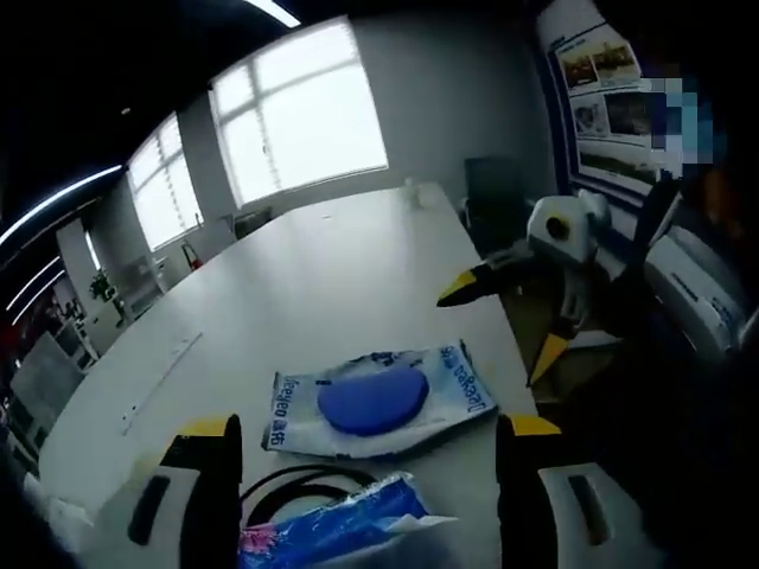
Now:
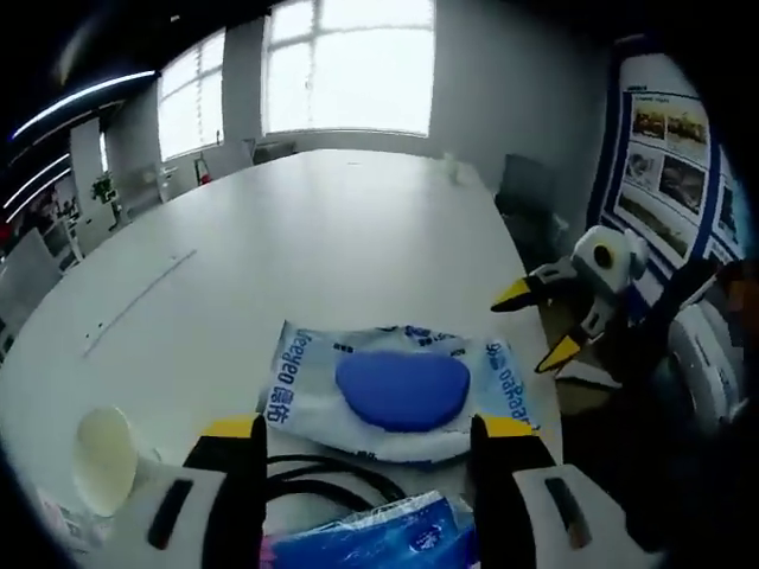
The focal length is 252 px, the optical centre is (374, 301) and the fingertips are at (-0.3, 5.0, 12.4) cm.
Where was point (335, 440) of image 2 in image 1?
[320, 449]
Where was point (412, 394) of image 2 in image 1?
[376, 404]
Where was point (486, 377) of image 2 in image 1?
[443, 377]
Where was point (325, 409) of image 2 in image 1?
[312, 429]
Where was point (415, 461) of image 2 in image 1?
[385, 456]
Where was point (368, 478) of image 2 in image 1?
[355, 477]
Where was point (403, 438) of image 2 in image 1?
[373, 439]
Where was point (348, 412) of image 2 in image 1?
[329, 428]
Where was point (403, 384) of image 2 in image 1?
[369, 398]
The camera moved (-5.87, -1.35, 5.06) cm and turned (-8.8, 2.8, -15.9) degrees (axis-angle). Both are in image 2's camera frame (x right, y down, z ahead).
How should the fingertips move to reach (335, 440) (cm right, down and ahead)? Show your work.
Same point in image 1: (320, 449)
Lens distortion: too large to triangulate
Estimated depth ~ 15.0 cm
Right of the camera ~ -2.7 cm
Down from the camera ~ 9.4 cm
From the fingertips = (right, down, depth) - fingertips = (-2.7, 9.4, 15.0) - (-0.3, 5.0, 12.4) = (-2.4, 4.4, 2.6) cm
Between the fingers? no
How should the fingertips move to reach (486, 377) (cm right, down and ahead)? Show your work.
Same point in image 1: (443, 377)
Lens distortion: too large to triangulate
Estimated depth ~ 19.5 cm
Right of the camera ~ 9.7 cm
Down from the camera ~ 6.6 cm
From the fingertips = (right, down, depth) - fingertips = (9.7, 6.6, 19.5) - (-0.3, 5.0, 12.4) = (10.0, 1.6, 7.1) cm
Between the fingers? no
